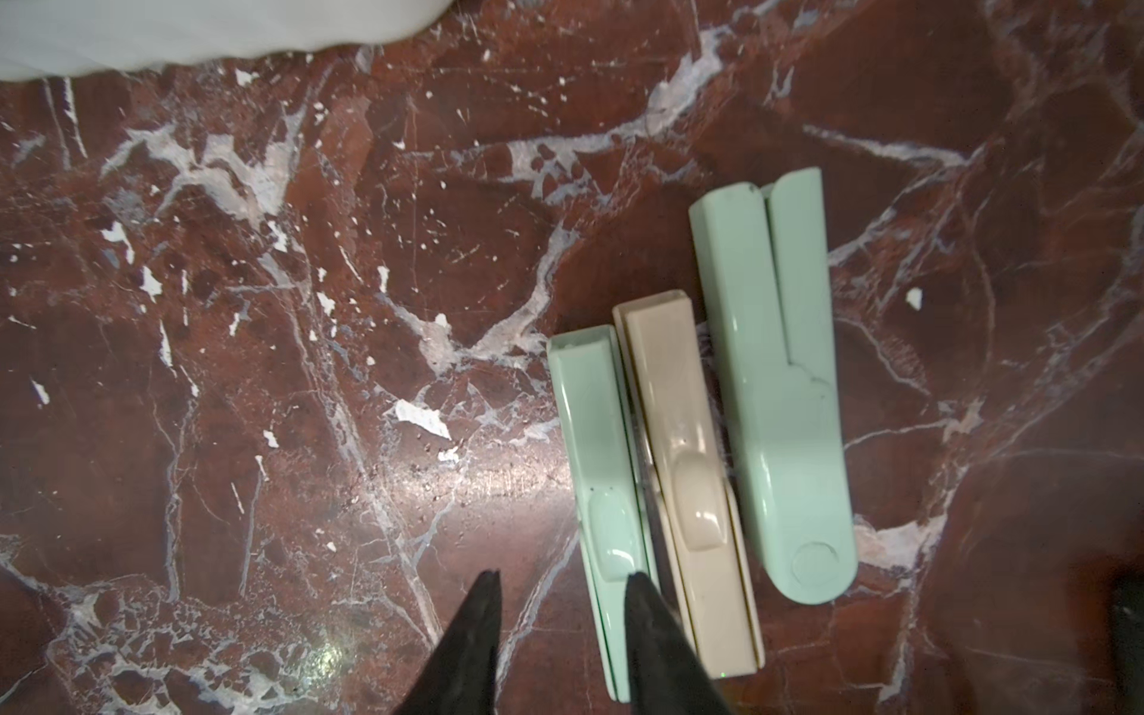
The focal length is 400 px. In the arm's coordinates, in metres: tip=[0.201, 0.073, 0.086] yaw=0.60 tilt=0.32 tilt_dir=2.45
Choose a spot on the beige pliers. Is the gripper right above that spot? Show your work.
Beige pliers: pixel (686, 463)
Going straight down, the gripper lands at: (574, 489)
Gap right in the picture ≈ 0.039 m
Gap up in the picture ≈ 0.011 m
Picture right, in the arm's axes = (cos(yaw), sin(yaw)) = (cos(0.60), sin(0.60)) = (0.825, 0.565)
Picture up, in the arm's axes = (-sin(yaw), cos(yaw)) = (-0.565, 0.825)
Move = gap right · picture right + gap up · picture up = 0.039 · (0.825, 0.565) + 0.011 · (-0.565, 0.825) = (0.026, 0.031) m
Target = tip + move = (0.201, 0.073) + (0.026, 0.031) = (0.227, 0.104) m
Length of the move = √(0.026² + 0.031²) = 0.040 m
Lined up (within 0.02 m)? 0.040 ≥ 0.02, so no
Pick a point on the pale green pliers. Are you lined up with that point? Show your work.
Pale green pliers: pixel (604, 463)
Going straight down, the gripper lands at: (574, 489)
Gap right in the picture ≈ 0.010 m
Gap up in the picture ≈ 0.010 m
Picture right, in the arm's axes = (cos(yaw), sin(yaw)) = (cos(0.60), sin(0.60)) = (0.825, 0.565)
Picture up, in the arm's axes = (-sin(yaw), cos(yaw)) = (-0.565, 0.825)
Move = gap right · picture right + gap up · picture up = 0.010 · (0.825, 0.565) + 0.010 · (-0.565, 0.825) = (0.003, 0.014) m
Target = tip + move = (0.201, 0.073) + (0.003, 0.014) = (0.204, 0.087) m
Length of the move = √(0.003² + 0.014²) = 0.014 m
Lined up (within 0.02 m)? 0.014 < 0.02, so yes
